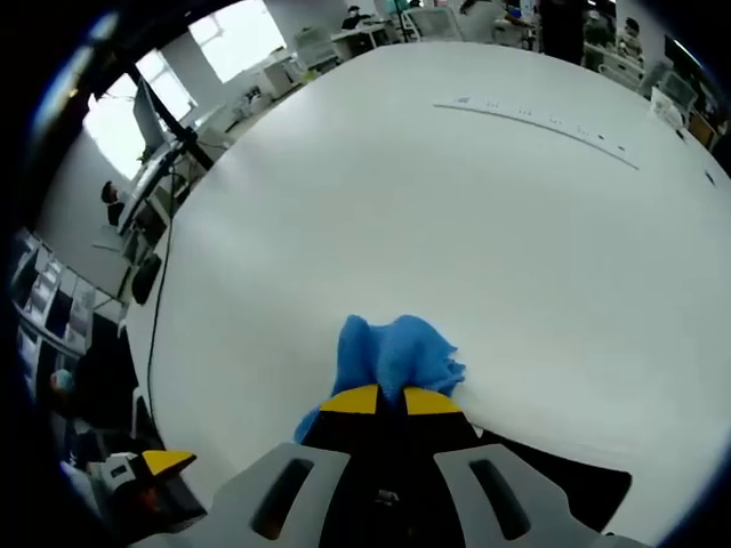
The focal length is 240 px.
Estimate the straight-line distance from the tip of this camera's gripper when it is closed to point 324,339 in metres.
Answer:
0.061

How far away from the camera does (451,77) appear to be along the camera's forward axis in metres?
0.313

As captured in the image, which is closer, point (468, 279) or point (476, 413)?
point (476, 413)

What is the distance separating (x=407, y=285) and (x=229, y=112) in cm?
492.2

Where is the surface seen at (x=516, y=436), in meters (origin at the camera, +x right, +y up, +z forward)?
(0.079, -0.092, 0.100)

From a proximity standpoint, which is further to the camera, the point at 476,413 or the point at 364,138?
the point at 364,138

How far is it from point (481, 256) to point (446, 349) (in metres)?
0.074

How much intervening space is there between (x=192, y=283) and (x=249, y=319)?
138 millimetres

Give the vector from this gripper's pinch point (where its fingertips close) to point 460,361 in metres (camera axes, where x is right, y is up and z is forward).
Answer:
(0.037, 0.006, 0.005)

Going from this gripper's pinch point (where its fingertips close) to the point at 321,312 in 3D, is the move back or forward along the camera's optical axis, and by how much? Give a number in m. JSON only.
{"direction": "forward", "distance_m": 0.044}

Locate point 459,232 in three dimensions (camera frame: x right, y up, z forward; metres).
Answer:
(0.059, 0.034, 0.170)

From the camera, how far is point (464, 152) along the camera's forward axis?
20.8 cm

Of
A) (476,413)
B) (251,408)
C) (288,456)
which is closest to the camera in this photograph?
(288,456)

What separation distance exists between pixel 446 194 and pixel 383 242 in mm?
68

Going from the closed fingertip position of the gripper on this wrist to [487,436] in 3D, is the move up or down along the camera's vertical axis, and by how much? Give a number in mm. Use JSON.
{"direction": "down", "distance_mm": 36}

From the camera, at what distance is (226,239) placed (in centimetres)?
25.1

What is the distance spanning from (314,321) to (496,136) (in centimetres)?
26.1

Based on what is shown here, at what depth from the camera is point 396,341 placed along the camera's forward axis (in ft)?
0.374

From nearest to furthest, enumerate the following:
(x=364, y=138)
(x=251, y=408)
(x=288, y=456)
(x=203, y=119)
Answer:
(x=288, y=456)
(x=251, y=408)
(x=364, y=138)
(x=203, y=119)

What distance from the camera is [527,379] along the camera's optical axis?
0.115m

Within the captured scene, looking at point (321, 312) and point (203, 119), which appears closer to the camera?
point (321, 312)

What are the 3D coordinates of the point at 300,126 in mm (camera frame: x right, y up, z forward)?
(-137, 265, 342)

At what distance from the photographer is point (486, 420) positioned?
111 mm

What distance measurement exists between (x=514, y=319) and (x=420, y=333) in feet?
0.213

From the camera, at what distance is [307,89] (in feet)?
1.555

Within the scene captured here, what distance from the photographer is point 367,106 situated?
31.0cm

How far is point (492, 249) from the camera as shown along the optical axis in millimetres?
157
